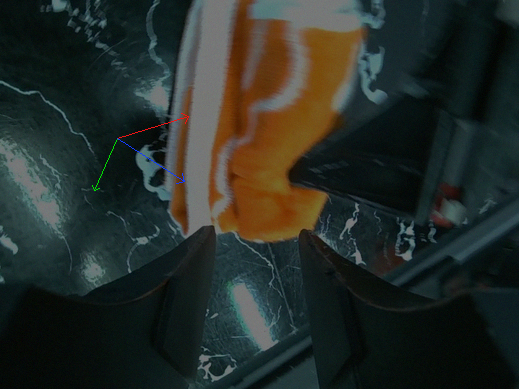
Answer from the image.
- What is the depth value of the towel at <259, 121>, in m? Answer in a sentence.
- Measured from the camera, the towel at <259, 121> is 0.166 m away.
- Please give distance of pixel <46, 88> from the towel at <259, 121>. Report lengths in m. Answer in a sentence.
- The estimated distance from the towel at <259, 121> to pixel <46, 88> is 0.108 m.
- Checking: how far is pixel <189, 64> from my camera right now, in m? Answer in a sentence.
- The z-distance from the camera to pixel <189, 64> is 0.173 m.
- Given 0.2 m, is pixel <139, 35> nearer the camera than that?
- yes
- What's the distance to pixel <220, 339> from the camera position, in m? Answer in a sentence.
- By my estimate, pixel <220, 339> is 0.254 m from the camera.
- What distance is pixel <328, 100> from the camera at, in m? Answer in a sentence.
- Pixel <328, 100> is at a depth of 0.158 m.
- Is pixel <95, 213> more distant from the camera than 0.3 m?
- no
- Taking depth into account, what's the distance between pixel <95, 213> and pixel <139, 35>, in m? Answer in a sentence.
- A string stretched from pixel <95, 213> to pixel <139, 35> would measure 0.102 m.
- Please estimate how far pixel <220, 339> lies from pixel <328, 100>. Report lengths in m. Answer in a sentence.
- In the real scene, pixel <220, 339> and pixel <328, 100> are separated by 0.200 m, point to point.
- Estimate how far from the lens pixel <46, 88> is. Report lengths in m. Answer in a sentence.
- Relative to the camera, pixel <46, 88> sits at a depth of 0.156 m.
